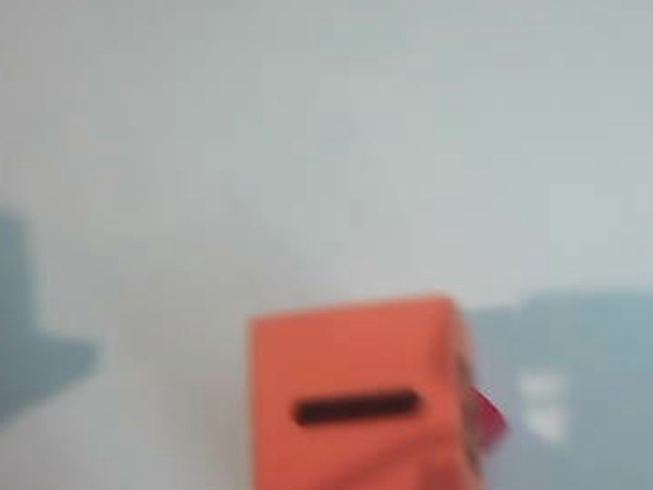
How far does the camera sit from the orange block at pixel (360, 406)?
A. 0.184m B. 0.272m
A.

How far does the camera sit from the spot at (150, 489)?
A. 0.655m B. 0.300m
B.

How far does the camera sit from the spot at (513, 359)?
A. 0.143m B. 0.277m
B.

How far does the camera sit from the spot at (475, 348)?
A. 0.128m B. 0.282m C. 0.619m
B.

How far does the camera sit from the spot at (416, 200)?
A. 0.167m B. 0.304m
B.

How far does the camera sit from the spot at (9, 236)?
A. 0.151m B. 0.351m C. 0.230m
B.

